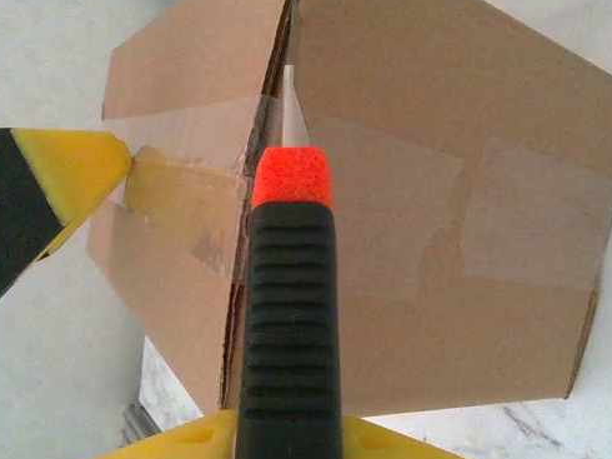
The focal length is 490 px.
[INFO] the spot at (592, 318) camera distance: 20.8 cm
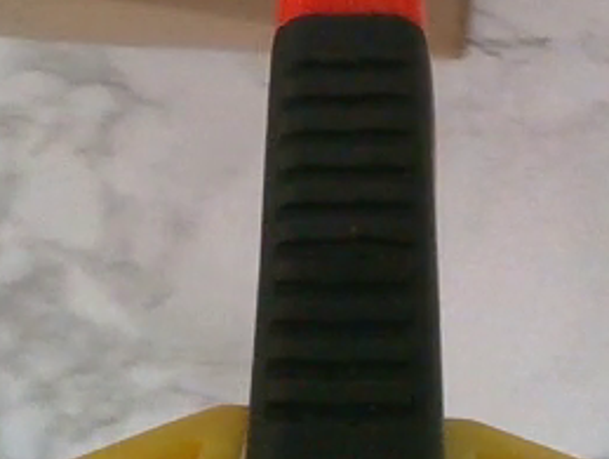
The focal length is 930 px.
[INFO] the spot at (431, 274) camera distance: 7.2 cm
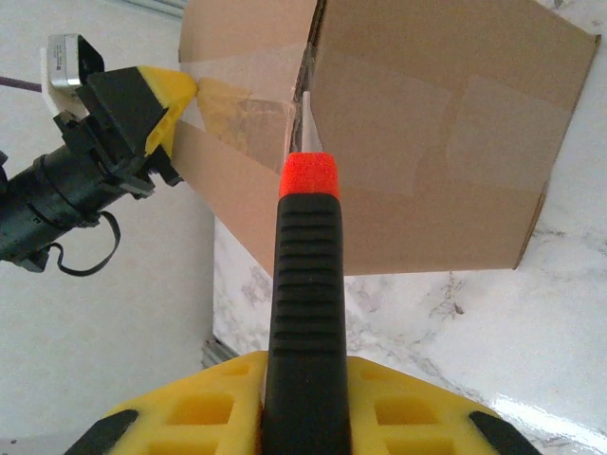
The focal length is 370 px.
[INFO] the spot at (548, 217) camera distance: 21.3 cm
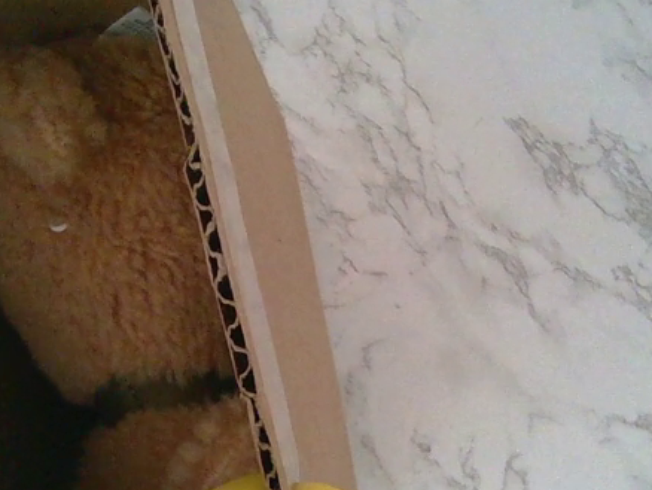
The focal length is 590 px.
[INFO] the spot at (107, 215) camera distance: 17.9 cm
